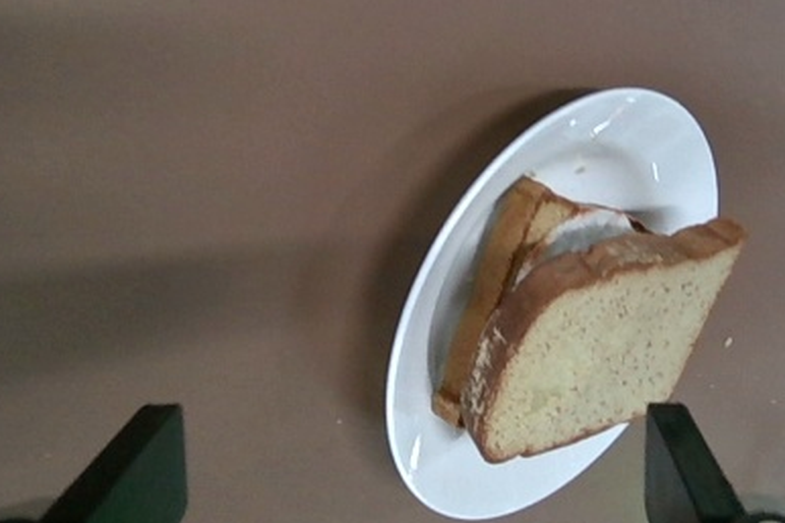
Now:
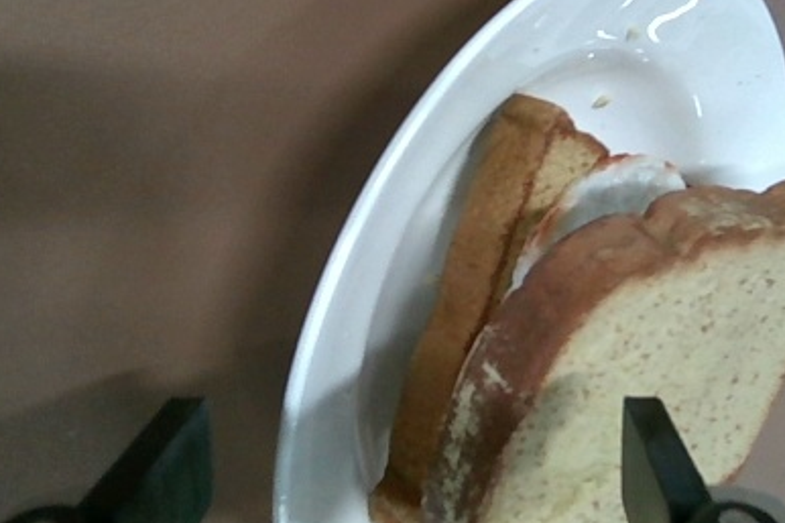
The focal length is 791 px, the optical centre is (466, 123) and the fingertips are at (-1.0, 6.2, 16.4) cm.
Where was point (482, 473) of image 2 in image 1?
[491, 383]
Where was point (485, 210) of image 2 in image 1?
[501, 242]
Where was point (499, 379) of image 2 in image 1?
[500, 337]
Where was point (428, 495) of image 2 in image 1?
[463, 396]
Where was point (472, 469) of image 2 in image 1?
[486, 381]
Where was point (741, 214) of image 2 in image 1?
[642, 253]
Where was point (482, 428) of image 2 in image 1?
[492, 361]
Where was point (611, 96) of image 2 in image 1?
[588, 166]
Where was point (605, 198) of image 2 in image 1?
[573, 236]
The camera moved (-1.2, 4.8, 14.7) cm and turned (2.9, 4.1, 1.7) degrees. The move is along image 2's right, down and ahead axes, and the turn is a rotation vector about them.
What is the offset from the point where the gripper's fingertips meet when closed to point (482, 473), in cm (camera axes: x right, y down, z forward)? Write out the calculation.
Match in image 1: (491, 383)
Lens distortion: small
Corrected for the turn = (491, 383) rotated by (-2.9, -4.1, -1.7) degrees = (443, 428)
Parallax in y = 428 - 473 = -45 px
Pixels from centre = 428 - 123 = 305 px
Depth = (focal length · move down - pixels from centre · move ahead) / parallax = (791 · 4.8 - 305 · 14.7) / (-45) = (3796.8 - 4483.5) / (-45) = -686.7 / (-45) = 15.3 cm
Right of the camera = (x - centre x) · depth / focal length = (482 - 466) · 15.3 / 791 = 0.3 cm
Down from the camera = (y - centre y) · depth / focal length = (473 - 123) · 15.3 / 791 = 6.8 cm
From the fingertips = (right, down, depth) - fingertips = (0.3, 6.8, 15.3) - (-1.0, 6.2, 16.4) = (1.3, 0.6, -1.1) cm
Would the fingertips close on that exact spot? yes
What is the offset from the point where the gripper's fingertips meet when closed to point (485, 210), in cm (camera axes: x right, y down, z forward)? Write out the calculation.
Match in image 1: (501, 242)
Lens distortion: small
Corrected for the turn = (501, 242) rotated by (-2.9, -4.1, -1.7) degrees = (449, 283)
Parallax in y = 283 - 210 = 73 px
Pixels from centre = 283 - 123 = 160 px
Depth = (focal length · move down - pixels from centre · move ahead) / parallax = (791 · 4.8 - 160 · 14.7) / 73 = (3796.8 - 2352) / 73 = 1444.8 / 73 = 19.8 cm
Right of the camera = (x - centre x) · depth / focal length = (485 - 466) · 19.8 / 791 = 0.5 cm
Down from the camera = (y - centre y) · depth / focal length = (210 - 123) · 19.8 / 791 = 2.2 cm
From the fingertips = (right, down, depth) - fingertips = (0.5, 2.2, 19.8) - (-1.0, 6.2, 16.4) = (1.5, -4.0, 3.4) cm
Would the fingertips close on that exact spot? no
